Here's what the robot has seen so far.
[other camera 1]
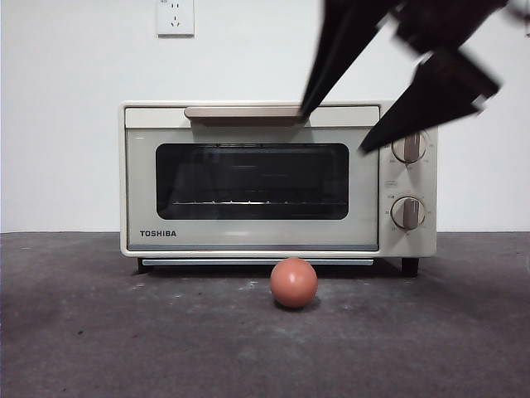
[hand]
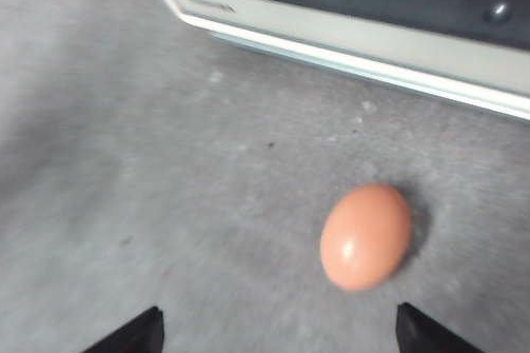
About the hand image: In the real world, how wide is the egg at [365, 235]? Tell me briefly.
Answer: About 4.5 centimeters.
